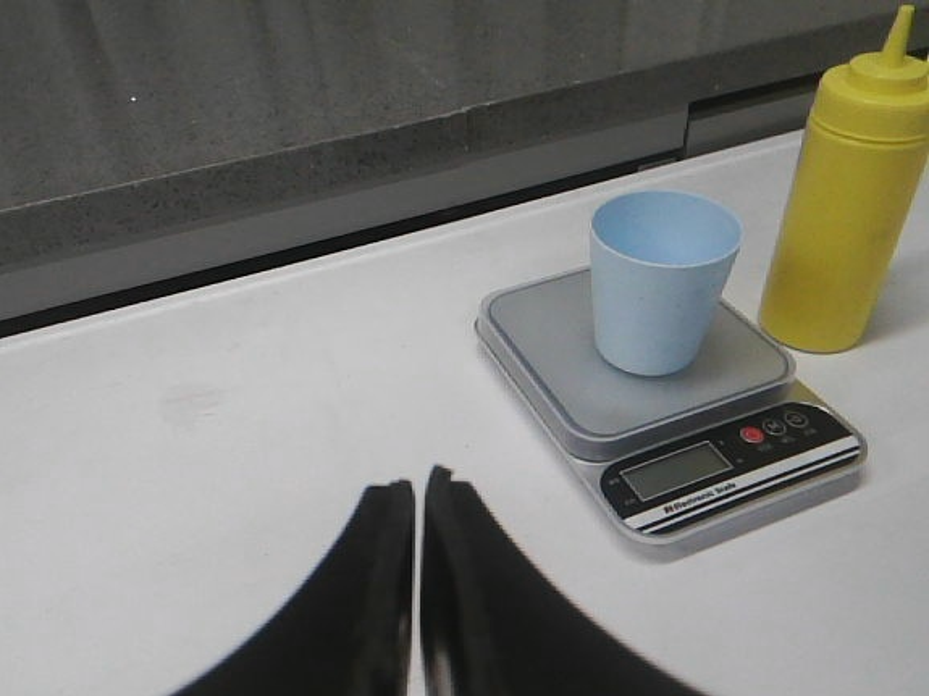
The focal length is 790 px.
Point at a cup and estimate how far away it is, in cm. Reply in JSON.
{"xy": [664, 246], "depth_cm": 45.0}
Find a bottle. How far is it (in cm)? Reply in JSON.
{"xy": [866, 136], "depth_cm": 41.2}
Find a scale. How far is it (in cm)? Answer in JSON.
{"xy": [705, 452], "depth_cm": 42.4}
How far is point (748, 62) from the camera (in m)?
0.674
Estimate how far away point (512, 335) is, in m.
0.486
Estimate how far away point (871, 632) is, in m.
0.362
